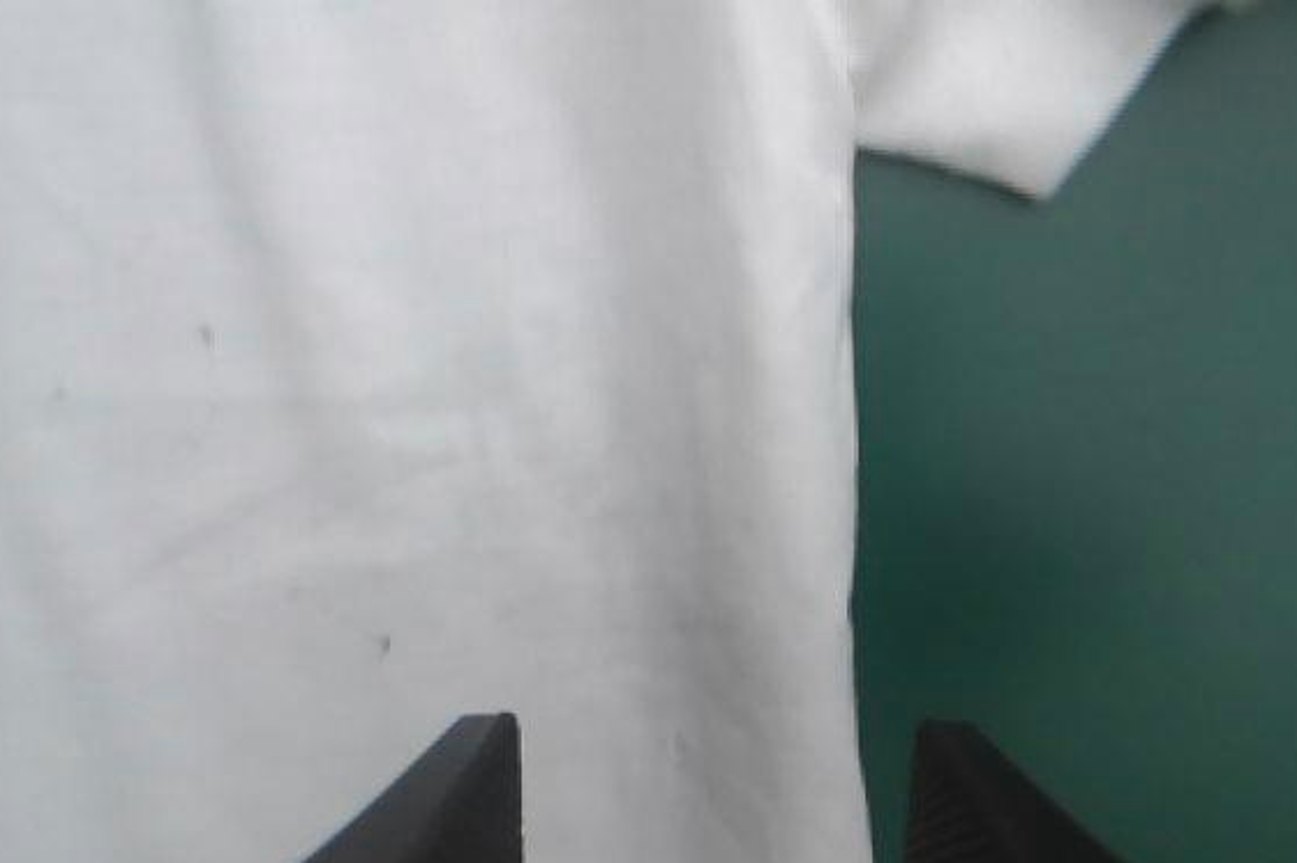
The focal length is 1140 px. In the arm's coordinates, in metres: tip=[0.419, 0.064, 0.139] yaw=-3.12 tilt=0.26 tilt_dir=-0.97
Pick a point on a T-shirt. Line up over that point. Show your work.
T-shirt: pixel (409, 340)
Spot straight below the gripper: (759, 663)
Offset right in the image ~ -0.054 m
Offset up in the image ~ 0.048 m
Image right, in the arm's axes = (cos(yaw), sin(yaw)) = (cos(-3.12), sin(-3.12)) = (-1.000, -0.022)
Image up, in the arm's axes = (-sin(yaw), cos(yaw)) = (0.022, -1.000)
Move = offset right * image right + offset up * image up = -0.054 * (-1.000, -0.022) + 0.048 * (0.022, -1.000) = (0.055, -0.047) m
New position = tip + move = (0.419, 0.064) + (0.055, -0.047) = (0.474, 0.017) m
Distance to move = sqrt(0.055**2 + (-0.047)**2) = 0.072 m
Lined up to begin with (within 0.02 m)? 0.072 >= 0.02, so no
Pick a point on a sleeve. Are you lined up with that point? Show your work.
Sleeve: pixel (993, 91)
Spot straight below the gripper: (759, 663)
Offset right in the image ~ 0.030 m
Offset up in the image ~ 0.083 m
Image right, in the arm's axes = (cos(yaw), sin(yaw)) = (cos(-3.12), sin(-3.12)) = (-1.000, -0.022)
Image up, in the arm's axes = (-sin(yaw), cos(yaw)) = (0.022, -1.000)
Move = offset right * image right + offset up * image up = 0.030 * (-1.000, -0.022) + 0.083 * (0.022, -1.000) = (-0.028, -0.084) m
New position = tip + move = (0.419, 0.064) + (-0.028, -0.084) = (0.391, -0.020) m
Distance to move = sqrt((-0.028)**2 + (-0.084)**2) = 0.089 m
Lined up (within 0.02 m)? 0.089 >= 0.02, so no
